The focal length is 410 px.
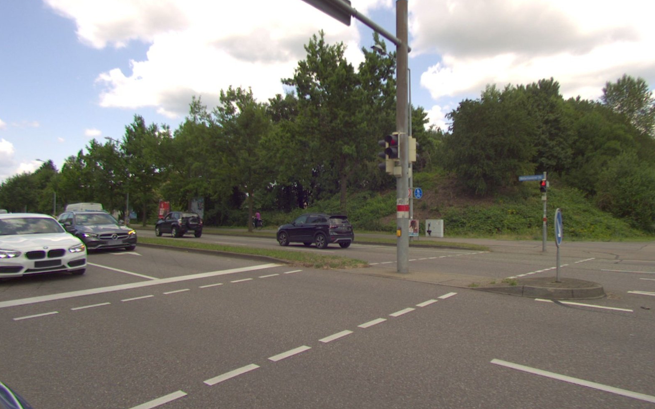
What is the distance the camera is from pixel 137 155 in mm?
43384

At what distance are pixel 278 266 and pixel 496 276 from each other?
5.27 m

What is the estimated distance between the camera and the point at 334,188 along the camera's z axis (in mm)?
41512

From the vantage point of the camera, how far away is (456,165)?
31.3m

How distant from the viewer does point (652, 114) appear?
138 ft

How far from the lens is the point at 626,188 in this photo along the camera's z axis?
1275 inches

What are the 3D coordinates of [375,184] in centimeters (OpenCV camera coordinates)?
(459, -182, 3875)

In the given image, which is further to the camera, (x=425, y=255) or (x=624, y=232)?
(x=624, y=232)

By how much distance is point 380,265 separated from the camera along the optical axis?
11269mm

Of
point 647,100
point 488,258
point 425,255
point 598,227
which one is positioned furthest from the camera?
point 647,100

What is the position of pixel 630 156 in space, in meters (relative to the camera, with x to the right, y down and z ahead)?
(25.43, -3.88, 33.30)

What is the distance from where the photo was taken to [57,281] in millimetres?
8863

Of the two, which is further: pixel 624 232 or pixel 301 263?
pixel 624 232

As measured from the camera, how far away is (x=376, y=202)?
3573cm

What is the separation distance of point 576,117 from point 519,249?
34.8 metres

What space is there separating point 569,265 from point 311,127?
1547 centimetres

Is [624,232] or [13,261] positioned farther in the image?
[624,232]

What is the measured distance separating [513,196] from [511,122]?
5.72 m

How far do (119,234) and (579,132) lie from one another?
48047 mm

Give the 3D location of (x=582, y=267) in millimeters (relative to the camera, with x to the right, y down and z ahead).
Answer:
(7513, 1806, 11758)

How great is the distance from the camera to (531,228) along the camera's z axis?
2785 centimetres

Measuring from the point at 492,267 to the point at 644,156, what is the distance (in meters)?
41.1

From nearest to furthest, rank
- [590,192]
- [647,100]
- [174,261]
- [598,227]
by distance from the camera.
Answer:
[174,261] < [598,227] < [590,192] < [647,100]
